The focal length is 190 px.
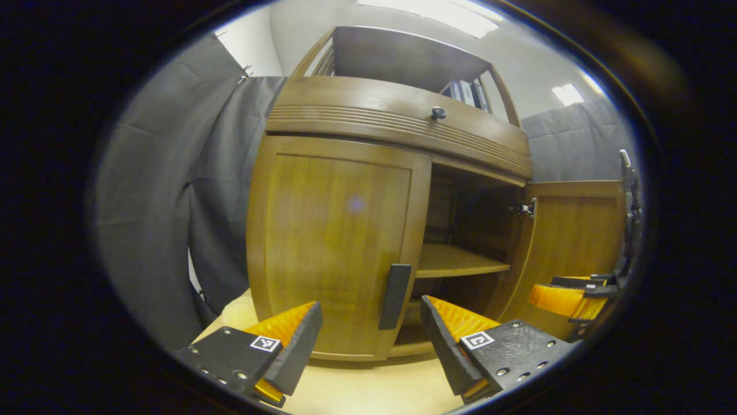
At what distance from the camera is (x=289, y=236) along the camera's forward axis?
10.19 inches

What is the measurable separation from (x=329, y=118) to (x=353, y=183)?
13.2 cm

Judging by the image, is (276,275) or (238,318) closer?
(276,275)

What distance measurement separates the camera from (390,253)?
28.2 cm

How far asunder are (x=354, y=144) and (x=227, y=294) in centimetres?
102.8

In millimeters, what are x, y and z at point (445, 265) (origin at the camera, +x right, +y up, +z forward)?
(162, -128, 338)

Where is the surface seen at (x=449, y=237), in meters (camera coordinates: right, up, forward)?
(0.336, -0.125, 0.685)

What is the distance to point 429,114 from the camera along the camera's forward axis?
28.6 cm

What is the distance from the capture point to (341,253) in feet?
0.891

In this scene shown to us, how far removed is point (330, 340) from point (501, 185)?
57.0 cm

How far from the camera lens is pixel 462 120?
0.968 feet

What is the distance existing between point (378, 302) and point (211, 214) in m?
0.863

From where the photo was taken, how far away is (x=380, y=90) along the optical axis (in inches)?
10.86

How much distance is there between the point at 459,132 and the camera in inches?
11.54

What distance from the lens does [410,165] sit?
0.919ft

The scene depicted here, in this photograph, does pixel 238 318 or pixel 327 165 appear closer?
pixel 327 165

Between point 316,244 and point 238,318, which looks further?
point 238,318

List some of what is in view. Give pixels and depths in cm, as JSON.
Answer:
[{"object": "wooden shoe cabinet", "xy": [397, 124], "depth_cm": 27.7}, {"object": "round knob", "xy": [439, 112], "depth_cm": 27.0}, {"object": "dark vertical handle", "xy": [395, 295], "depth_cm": 25.4}]
